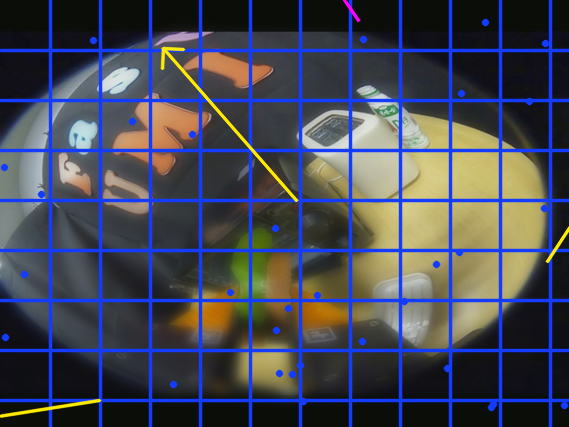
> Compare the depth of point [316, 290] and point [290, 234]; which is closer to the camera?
point [290, 234]
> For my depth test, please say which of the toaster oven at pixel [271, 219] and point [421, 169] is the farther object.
point [421, 169]
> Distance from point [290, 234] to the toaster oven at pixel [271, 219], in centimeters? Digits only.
3.5
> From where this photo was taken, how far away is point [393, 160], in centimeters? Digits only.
24.4
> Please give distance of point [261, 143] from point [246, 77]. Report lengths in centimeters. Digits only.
27.1
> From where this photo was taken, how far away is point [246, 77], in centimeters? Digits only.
43.7
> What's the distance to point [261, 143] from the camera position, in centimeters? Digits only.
61.7
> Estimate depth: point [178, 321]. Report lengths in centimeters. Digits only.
7.5
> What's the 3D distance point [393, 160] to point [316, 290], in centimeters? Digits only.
26.8
